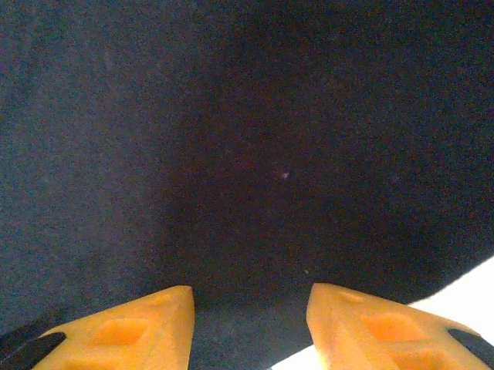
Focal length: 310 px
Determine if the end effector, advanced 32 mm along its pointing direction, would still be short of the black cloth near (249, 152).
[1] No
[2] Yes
[1]
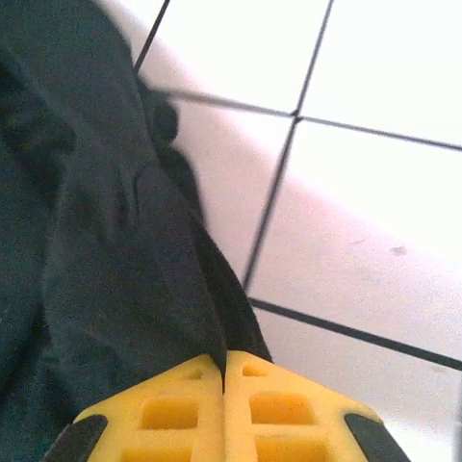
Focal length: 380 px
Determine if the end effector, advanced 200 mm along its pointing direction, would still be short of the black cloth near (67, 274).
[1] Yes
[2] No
[2]
